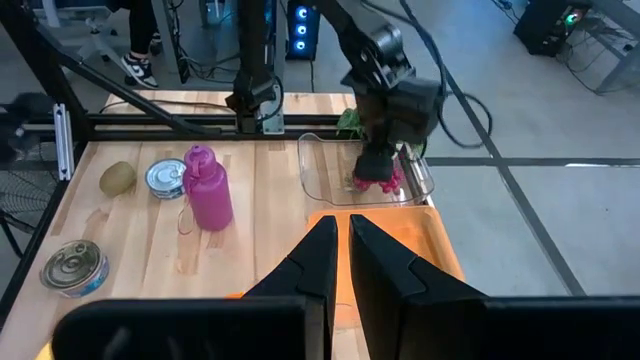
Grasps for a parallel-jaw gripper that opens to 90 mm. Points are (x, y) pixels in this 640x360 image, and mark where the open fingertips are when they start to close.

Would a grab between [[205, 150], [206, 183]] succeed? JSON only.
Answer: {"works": true}

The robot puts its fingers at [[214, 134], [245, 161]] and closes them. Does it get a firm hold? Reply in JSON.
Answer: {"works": false, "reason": "misses"}

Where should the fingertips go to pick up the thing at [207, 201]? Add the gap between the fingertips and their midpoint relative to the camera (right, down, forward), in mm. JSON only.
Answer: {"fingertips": [[171, 170], [230, 167]], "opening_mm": 89, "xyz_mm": [-184, -14, 515]}

